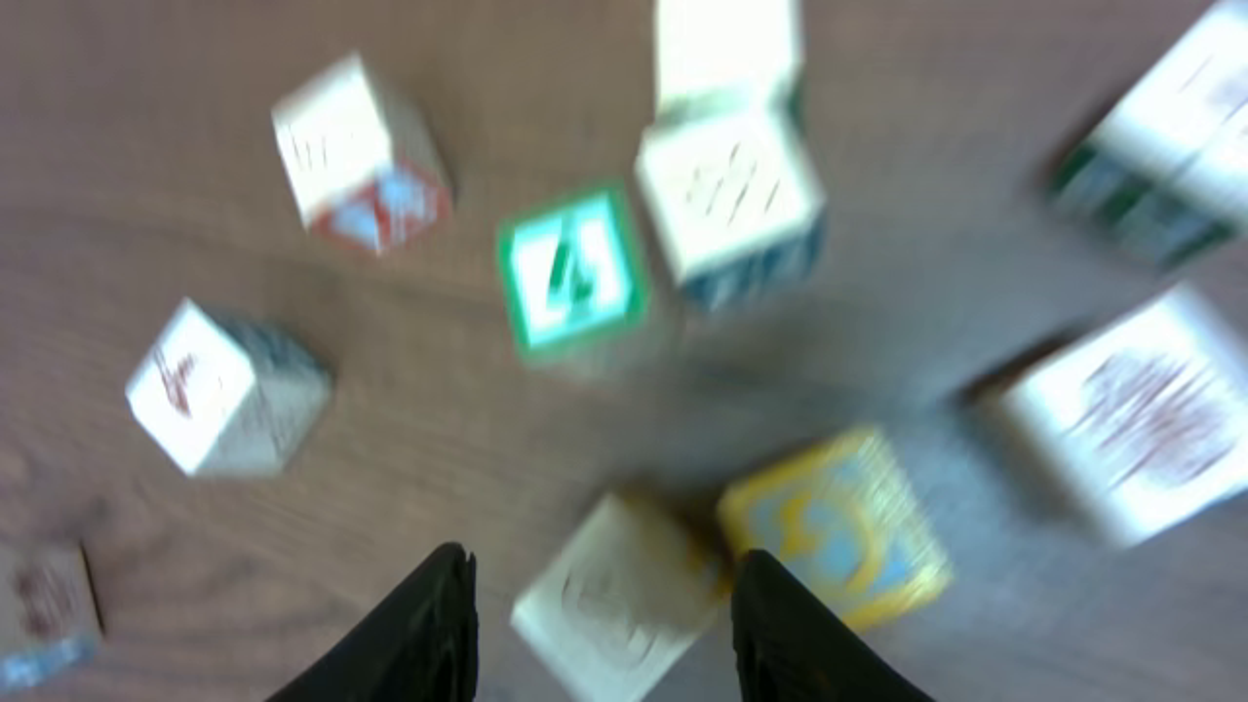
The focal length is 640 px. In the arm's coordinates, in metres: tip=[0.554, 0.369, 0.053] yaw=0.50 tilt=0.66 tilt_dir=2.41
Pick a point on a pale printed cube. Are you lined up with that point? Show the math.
Pale printed cube: pixel (726, 172)
Going straight down, the gripper lands at: (649, 559)
Gap right in the image ≈ 0.017 m
Gap up in the image ≈ 0.074 m
Image right, in the arm's axes = (cos(yaw), sin(yaw)) = (cos(0.50), sin(0.50)) = (0.878, 0.479)
Image up, in the arm's axes = (-sin(yaw), cos(yaw)) = (-0.479, 0.878)
Move = gap right * image right + gap up * image up = 0.017 * (0.878, 0.479) + 0.074 * (-0.479, 0.878) = (-0.021, 0.073) m
Goal = tip + move = (0.554, 0.369) + (-0.021, 0.073) = (0.533, 0.442) m
Length of the move = sqrt((-0.021)^2 + 0.073^2) = 0.076 m
Lined up (within 0.02 m)? 0.076 >= 0.02, so no
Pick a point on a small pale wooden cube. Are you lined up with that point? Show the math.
Small pale wooden cube: pixel (617, 607)
Going straight down, the gripper lands at: (649, 559)
Gap right in the image ≈ -0.006 m
Gap up in the image ≈ -0.008 m
Image right, in the arm's axes = (cos(yaw), sin(yaw)) = (cos(0.50), sin(0.50)) = (0.878, 0.479)
Image up, in the arm's axes = (-sin(yaw), cos(yaw)) = (-0.479, 0.878)
Move = gap right * image right + gap up * image up = -0.006 * (0.878, 0.479) + (-0.008) * (-0.479, 0.878) = (-0.001, -0.010) m
Goal = tip + move = (0.554, 0.369) + (-0.001, -0.010) = (0.553, 0.359) m
Length of the move = sqrt((-0.001)^2 + (-0.010)^2) = 0.010 m
Lined up (within 0.02 m)? 0.010 < 0.02, so yes
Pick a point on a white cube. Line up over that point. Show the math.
White cube: pixel (1124, 412)
Going straight down, the gripper lands at: (649, 559)
Gap right in the image ≈ 0.078 m
Gap up in the image ≈ 0.026 m
Image right, in the arm's axes = (cos(yaw), sin(yaw)) = (cos(0.50), sin(0.50)) = (0.878, 0.479)
Image up, in the arm's axes = (-sin(yaw), cos(yaw)) = (-0.479, 0.878)
Move = gap right * image right + gap up * image up = 0.078 * (0.878, 0.479) + 0.026 * (-0.479, 0.878) = (0.056, 0.060) m
Goal = tip + move = (0.554, 0.369) + (0.056, 0.060) = (0.610, 0.429) m
Length of the move = sqrt(0.056^2 + 0.060^2) = 0.082 m
Already lined up (within 0.02 m)? 0.082 >= 0.02, so no
